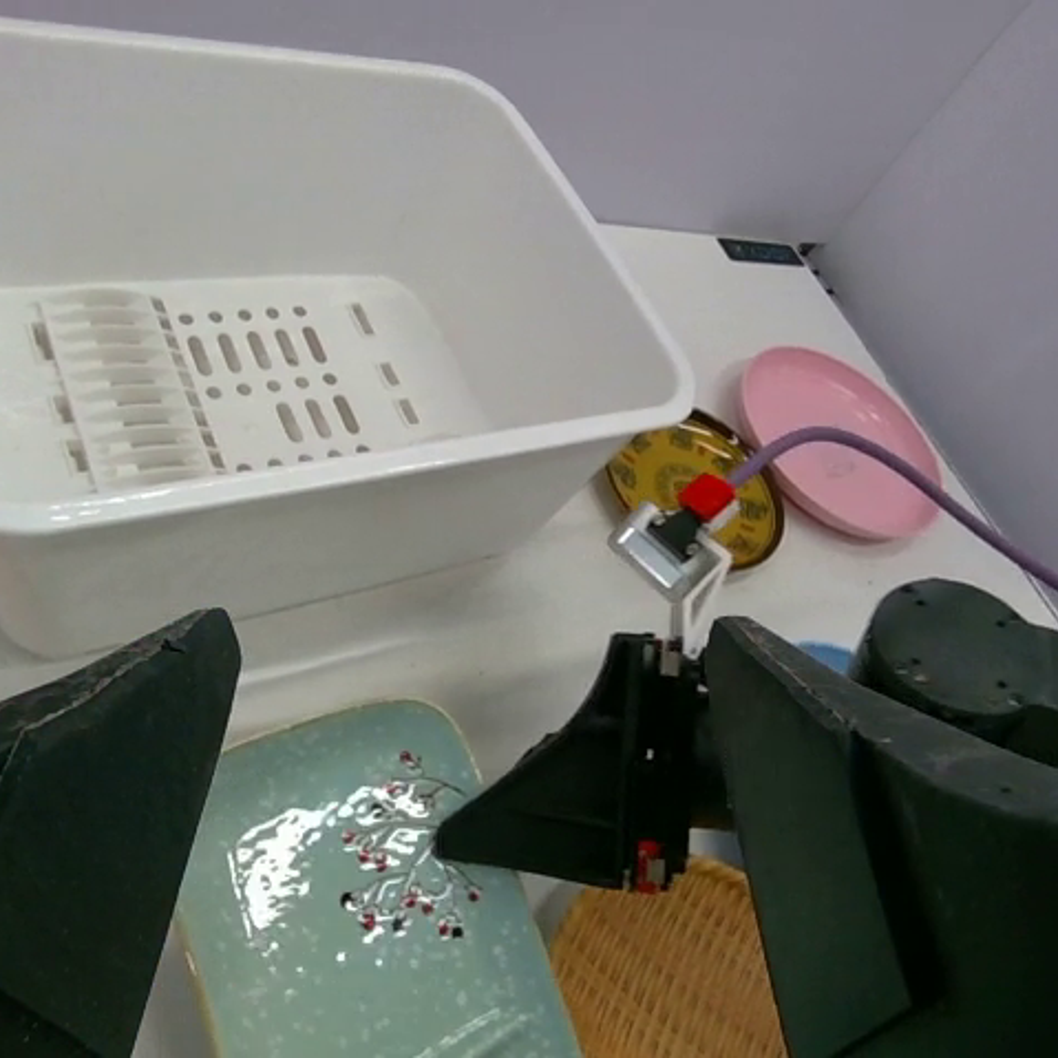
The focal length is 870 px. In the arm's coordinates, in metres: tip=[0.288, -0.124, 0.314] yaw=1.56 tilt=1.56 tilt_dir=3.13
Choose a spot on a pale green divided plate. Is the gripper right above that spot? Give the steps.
Pale green divided plate: at (334, 937)
Where the gripper would land: (247, 941)
Error right in the picture ≈ 0.032 m
Error up in the picture ≈ 0.005 m
Picture right, in the arm's axes = (cos(yaw), sin(yaw)) = (cos(1.56), sin(1.56)) = (0.011, 1.000)
Picture up, in the arm's axes = (-sin(yaw), cos(yaw)) = (-1.000, 0.011)
Move = error right × picture right + error up × picture up = 0.032 × (0.011, 1.000) + 0.005 × (-1.000, 0.011) = (-0.005, 0.032) m
Target = tip + move = (0.288, -0.124) + (-0.005, 0.032) = (0.283, -0.092) m
Length of the move = √((-0.005)² + 0.032²) = 0.032 m
Lined up (within 0.02 m)? 0.032 ≥ 0.02, so no
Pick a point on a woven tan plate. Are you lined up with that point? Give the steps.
Woven tan plate: at (663, 979)
Where the gripper would land: (247, 941)
Error right in the picture ≈ 0.207 m
Error up in the picture ≈ 0.013 m, after correcting for the viewing angle (in raw pixels, the point is below the landing spot)
Picture right, in the arm's axes = (cos(yaw), sin(yaw)) = (cos(1.56), sin(1.56)) = (0.011, 1.000)
Picture up, in the arm's axes = (-sin(yaw), cos(yaw)) = (-1.000, 0.011)
Move = error right × picture right + error up × picture up = 0.207 × (0.011, 1.000) + 0.013 × (-1.000, 0.011) = (-0.011, 0.207) m
Target = tip + move = (0.288, -0.124) + (-0.011, 0.207) = (0.277, 0.083) m
Length of the move = √((-0.011)² + 0.207²) = 0.207 m
Lined up (within 0.02 m)? 0.207 ≥ 0.02, so no
